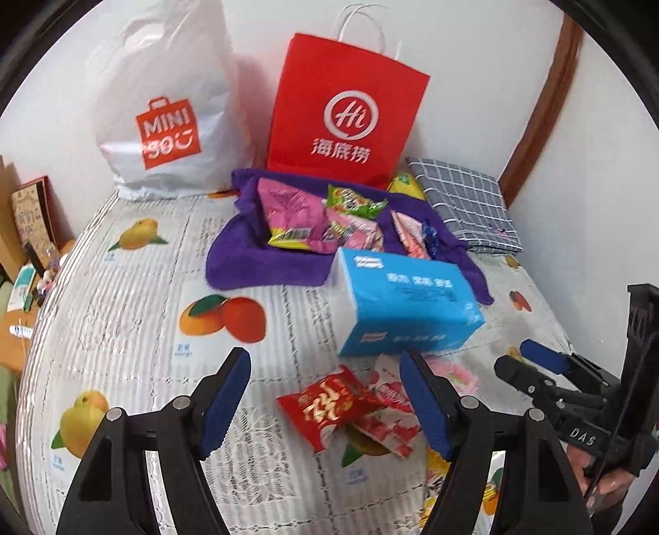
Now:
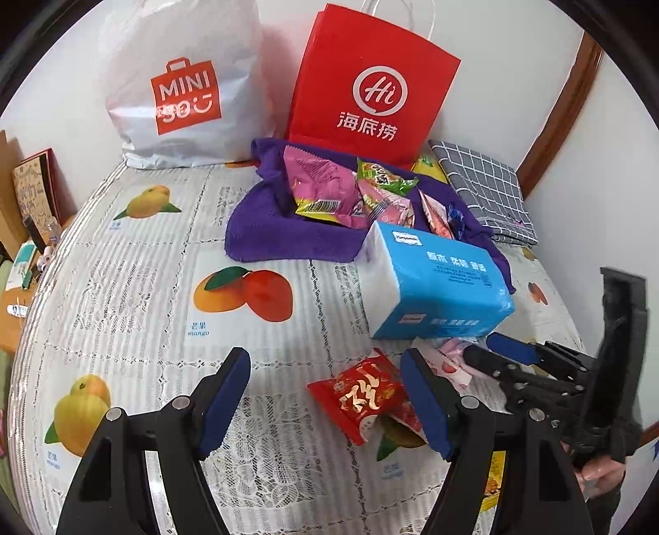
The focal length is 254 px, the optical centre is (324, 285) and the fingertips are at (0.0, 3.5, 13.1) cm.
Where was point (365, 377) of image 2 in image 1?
[326, 391]
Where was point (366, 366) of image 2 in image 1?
[329, 382]
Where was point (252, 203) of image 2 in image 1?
[230, 235]
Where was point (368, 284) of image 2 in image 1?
[335, 306]
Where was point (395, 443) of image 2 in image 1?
[360, 451]
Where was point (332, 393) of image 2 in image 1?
[297, 405]
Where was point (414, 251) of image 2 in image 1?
[374, 274]
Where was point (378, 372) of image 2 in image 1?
[340, 387]
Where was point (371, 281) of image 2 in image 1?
[337, 304]
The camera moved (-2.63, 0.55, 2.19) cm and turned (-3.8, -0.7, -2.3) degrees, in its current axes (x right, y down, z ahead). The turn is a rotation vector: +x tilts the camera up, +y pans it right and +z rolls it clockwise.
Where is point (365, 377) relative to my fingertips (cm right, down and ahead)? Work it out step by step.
In image 1: (326, 391)
Lens distortion: small
Corrected for the turn = (326, 391) rotated by (3.8, 0.7, 2.3) degrees = (325, 372)
Shift in x = 325 - 365 = -40 px
Pixels from centre = 325 - 324 = 1 px
Depth = (focal length × move right - pixels from centre × move ahead) / shift = (254 × (-2.63) - 1 × 2.19) / (-40) = (-668.02 - 2.19) / (-40) = -670.21 / (-40) = 16.8 cm
Right of the camera ≈ 2.9 cm
Down from the camera ≈ 6.4 cm
Offset = (right, down, depth) - fingertips = (2.9, 6.4, 16.8) - (0.0, 3.5, 13.1) = (2.9, 2.9, 3.7) cm
Between the fingers? no
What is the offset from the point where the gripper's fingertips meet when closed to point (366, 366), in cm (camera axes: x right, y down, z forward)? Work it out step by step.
In image 1: (329, 382)
Lens distortion: too large to triangulate
Depth ≈ 16.8 cm
Right of the camera ≈ 3.0 cm
Down from the camera ≈ 5.6 cm
Offset = (right, down, depth) - fingertips = (3.0, 5.6, 16.8) - (0.0, 3.5, 13.1) = (3.0, 2.1, 3.7) cm
Between the fingers? no
